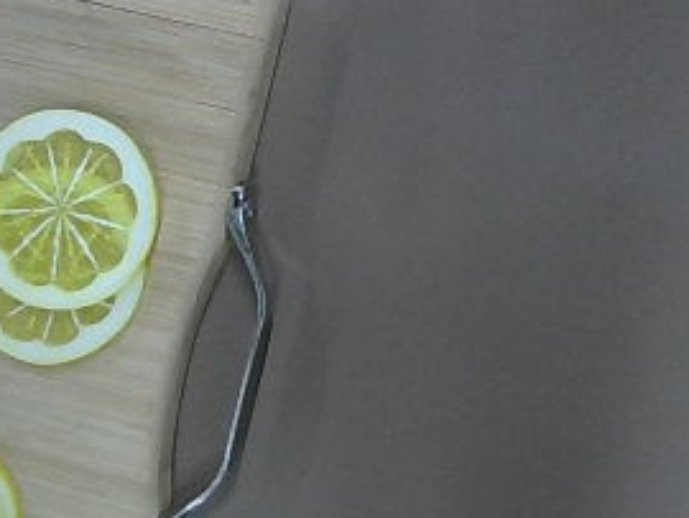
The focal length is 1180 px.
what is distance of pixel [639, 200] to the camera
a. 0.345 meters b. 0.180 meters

a. 0.345 meters

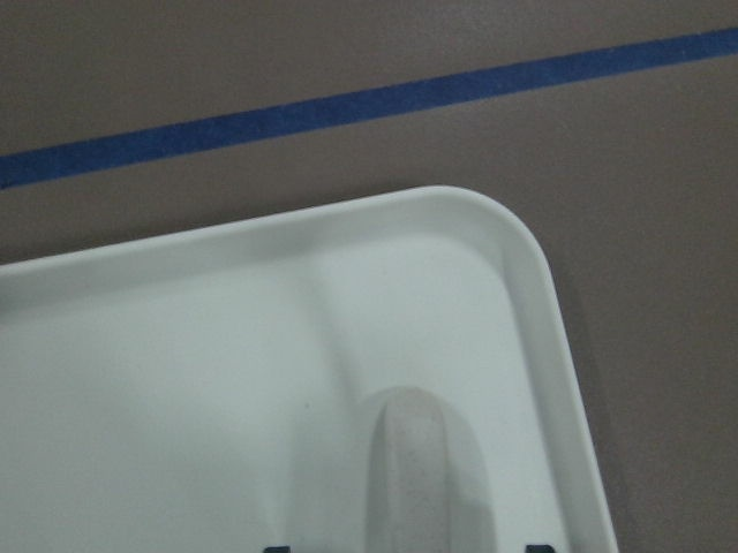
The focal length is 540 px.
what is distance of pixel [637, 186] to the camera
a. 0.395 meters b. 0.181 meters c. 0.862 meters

b. 0.181 meters

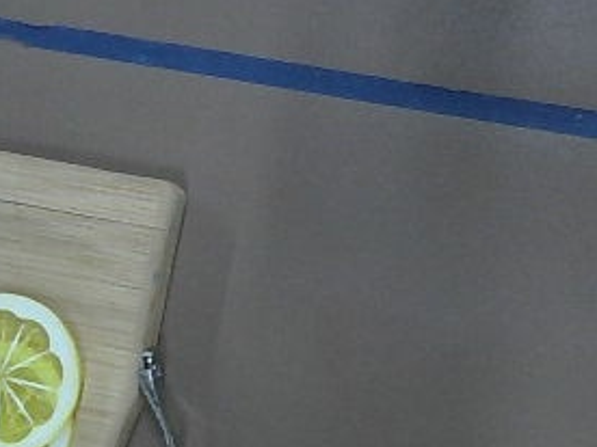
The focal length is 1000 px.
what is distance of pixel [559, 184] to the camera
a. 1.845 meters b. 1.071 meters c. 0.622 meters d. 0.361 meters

d. 0.361 meters

